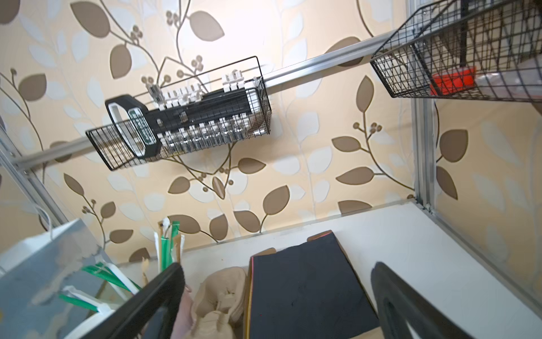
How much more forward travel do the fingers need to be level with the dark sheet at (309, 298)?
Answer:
141 mm
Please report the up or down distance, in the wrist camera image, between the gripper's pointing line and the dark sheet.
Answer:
Down 254 mm
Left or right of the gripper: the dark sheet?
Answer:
Right
